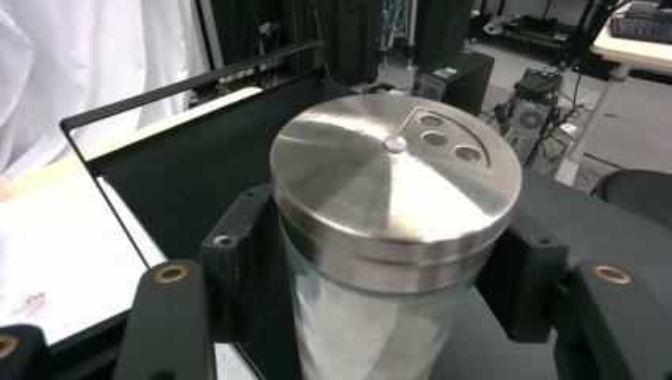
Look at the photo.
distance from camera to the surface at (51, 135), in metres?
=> 1.434 metres.
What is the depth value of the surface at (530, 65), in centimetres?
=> Looks like 239.5 centimetres.
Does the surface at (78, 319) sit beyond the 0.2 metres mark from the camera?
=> Yes
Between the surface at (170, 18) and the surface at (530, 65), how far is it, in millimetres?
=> Estimated: 2273 millimetres.
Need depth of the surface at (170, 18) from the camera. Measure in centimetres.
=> 150.7 centimetres or so.
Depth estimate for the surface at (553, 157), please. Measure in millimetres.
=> Roughly 1621 millimetres from the viewpoint.
